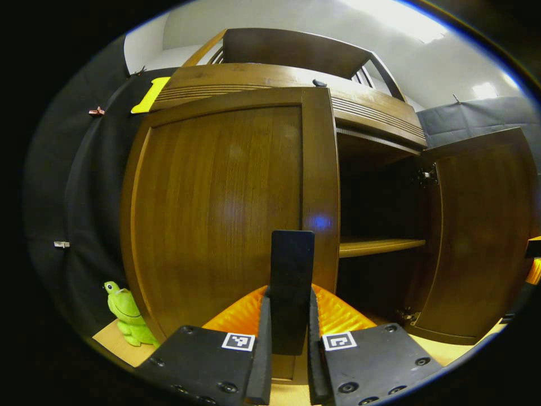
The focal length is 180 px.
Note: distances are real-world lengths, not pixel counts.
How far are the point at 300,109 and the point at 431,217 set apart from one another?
0.347 m

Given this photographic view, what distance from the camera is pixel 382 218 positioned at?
437mm

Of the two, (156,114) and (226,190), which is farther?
(156,114)

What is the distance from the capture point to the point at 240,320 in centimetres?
8.4

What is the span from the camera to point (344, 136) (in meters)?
0.283

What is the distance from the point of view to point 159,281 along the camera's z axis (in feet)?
0.590

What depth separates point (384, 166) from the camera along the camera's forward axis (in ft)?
1.394

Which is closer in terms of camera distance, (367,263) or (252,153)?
(252,153)

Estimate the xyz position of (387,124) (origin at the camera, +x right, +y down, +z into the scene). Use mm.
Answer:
(229, -181, 271)

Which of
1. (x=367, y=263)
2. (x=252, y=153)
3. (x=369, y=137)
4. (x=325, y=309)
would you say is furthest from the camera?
(x=367, y=263)

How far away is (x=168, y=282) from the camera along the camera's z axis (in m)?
0.177

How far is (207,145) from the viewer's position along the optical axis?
0.187 m

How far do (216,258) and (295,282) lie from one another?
0.305 feet

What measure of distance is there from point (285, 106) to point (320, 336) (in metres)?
0.230

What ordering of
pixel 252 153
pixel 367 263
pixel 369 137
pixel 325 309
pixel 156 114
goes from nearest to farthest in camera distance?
pixel 325 309
pixel 252 153
pixel 156 114
pixel 369 137
pixel 367 263

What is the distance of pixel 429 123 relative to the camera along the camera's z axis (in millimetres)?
751

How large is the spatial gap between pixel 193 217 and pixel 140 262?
12.1 cm

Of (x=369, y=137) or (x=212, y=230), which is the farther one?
(x=369, y=137)

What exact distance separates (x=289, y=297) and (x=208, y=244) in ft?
0.339

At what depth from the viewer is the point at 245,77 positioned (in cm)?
24.8

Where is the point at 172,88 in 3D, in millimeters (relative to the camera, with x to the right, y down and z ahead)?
(-186, -234, 228)

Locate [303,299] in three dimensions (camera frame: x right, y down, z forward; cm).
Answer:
(2.2, 7.7, 10.8)

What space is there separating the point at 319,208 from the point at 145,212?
0.210 m
